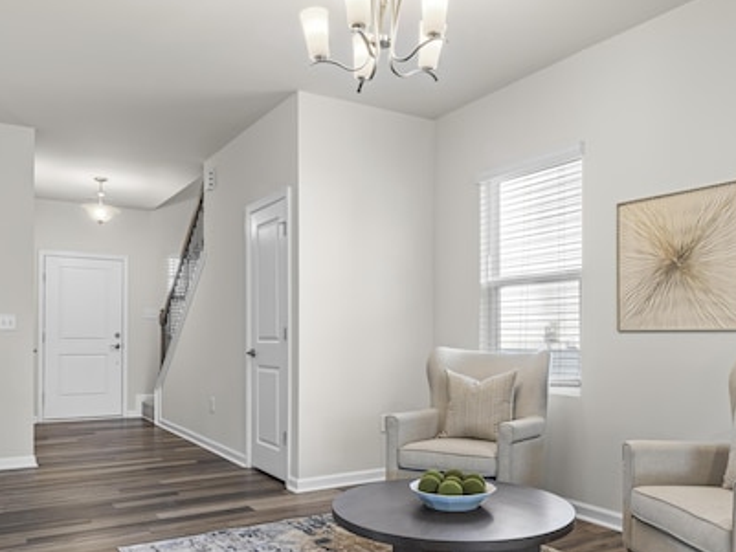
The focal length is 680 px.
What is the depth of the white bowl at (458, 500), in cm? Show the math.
Edge pixels: (409, 488), (496, 490)
Real size ≈ 30.9 cm
Size in pixels = √((496 - 409)² + (490 - 488)²) = 87 px
Depth = focal length · real size / size in pixels = 680 · 30.9 / 87 = 241.5 cm
